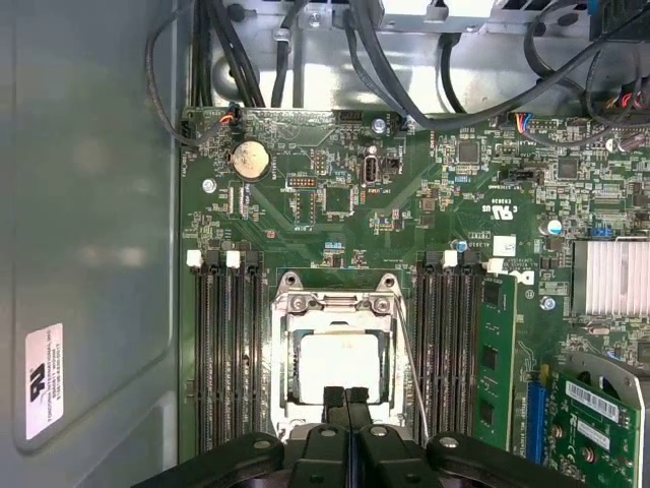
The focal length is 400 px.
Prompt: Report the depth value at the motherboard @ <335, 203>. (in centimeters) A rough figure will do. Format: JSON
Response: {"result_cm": 23}

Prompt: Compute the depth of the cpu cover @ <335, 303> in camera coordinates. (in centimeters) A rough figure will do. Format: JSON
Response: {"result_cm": 22}

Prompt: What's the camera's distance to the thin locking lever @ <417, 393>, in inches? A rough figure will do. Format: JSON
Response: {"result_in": 9}

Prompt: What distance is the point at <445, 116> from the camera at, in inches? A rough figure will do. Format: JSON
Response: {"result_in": 9}

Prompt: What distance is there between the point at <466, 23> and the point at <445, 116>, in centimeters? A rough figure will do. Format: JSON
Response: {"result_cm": 8}

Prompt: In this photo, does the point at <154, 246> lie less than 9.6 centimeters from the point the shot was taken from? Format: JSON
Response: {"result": false}

